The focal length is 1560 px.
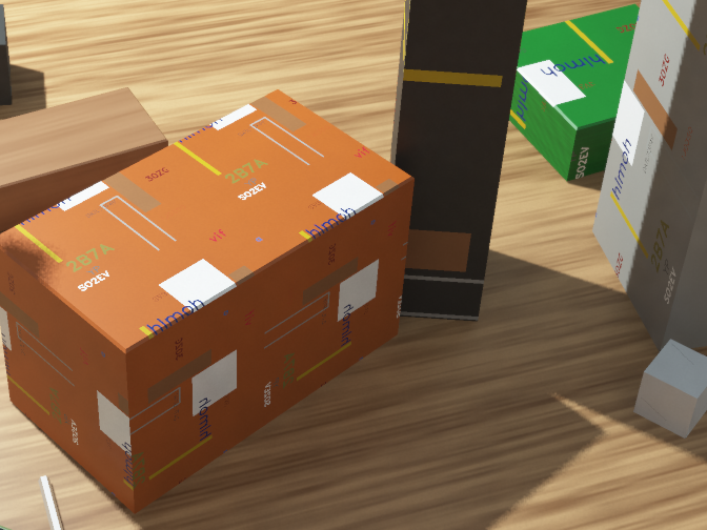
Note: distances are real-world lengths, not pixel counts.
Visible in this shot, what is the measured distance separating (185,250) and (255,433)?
7.6 cm

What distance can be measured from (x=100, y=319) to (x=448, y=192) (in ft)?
0.434

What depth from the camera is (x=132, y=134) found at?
1.933 ft

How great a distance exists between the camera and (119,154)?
1.905 ft

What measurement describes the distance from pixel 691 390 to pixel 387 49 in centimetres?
23.8

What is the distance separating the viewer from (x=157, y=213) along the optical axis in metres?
0.478

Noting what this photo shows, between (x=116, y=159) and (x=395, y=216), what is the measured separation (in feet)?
0.430

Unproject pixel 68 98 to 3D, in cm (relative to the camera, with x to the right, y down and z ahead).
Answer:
(-11.7, -6.8, 63.9)

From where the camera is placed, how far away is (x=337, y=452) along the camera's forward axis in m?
0.505

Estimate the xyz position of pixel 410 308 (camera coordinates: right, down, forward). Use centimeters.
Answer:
(2.0, 1.5, 55.1)

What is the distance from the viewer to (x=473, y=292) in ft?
1.786

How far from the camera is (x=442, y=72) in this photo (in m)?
0.483

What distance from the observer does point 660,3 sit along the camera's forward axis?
511 mm

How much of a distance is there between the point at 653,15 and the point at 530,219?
0.359ft

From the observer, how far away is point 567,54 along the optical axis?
0.636 metres

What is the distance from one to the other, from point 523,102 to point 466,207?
12.4cm

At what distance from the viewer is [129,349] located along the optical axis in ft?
1.426

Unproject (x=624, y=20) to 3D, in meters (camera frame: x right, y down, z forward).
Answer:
(0.115, -0.104, 0.658)
